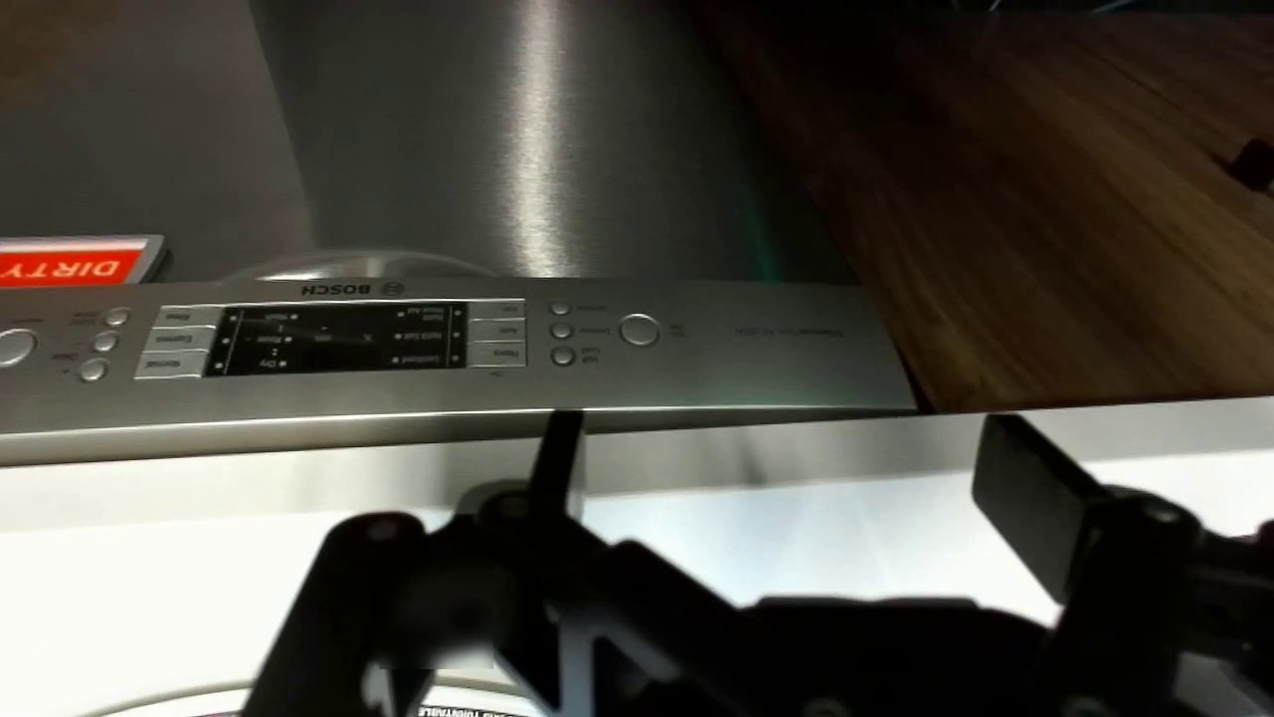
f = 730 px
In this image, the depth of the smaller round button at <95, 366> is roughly 34 cm.
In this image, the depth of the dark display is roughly 36 cm.
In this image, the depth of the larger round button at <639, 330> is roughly 39 cm.
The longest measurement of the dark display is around 12 cm.
